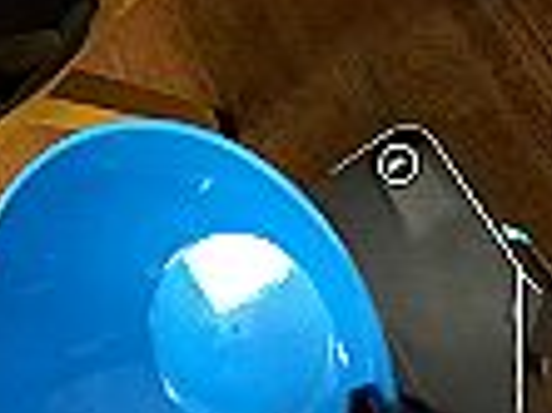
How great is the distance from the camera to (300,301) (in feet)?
0.611

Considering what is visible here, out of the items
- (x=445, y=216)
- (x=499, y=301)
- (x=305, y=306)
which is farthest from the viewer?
(x=445, y=216)

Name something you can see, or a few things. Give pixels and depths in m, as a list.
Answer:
- bright blue round plastic bowl (156, 286): 0.212 m

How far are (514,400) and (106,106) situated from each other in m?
0.751

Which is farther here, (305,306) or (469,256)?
(469,256)

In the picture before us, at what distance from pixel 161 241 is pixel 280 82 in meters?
0.889

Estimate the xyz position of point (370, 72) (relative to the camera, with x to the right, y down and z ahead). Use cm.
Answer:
(19.4, -27.6, 91.0)

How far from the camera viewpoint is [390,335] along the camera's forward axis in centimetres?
57.9

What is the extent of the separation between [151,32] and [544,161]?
3.453 feet

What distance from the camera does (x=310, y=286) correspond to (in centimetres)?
18.4

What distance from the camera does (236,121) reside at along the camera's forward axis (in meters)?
1.112

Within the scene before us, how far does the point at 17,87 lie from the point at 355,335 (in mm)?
341

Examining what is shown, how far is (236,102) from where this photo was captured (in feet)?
3.646

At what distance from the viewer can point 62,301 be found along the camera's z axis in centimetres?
19.2

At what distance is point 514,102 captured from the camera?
29.86 inches

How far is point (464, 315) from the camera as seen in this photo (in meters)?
0.521

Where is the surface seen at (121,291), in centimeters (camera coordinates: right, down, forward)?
(-6.7, 3.7, 20.4)

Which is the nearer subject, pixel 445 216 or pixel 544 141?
pixel 445 216
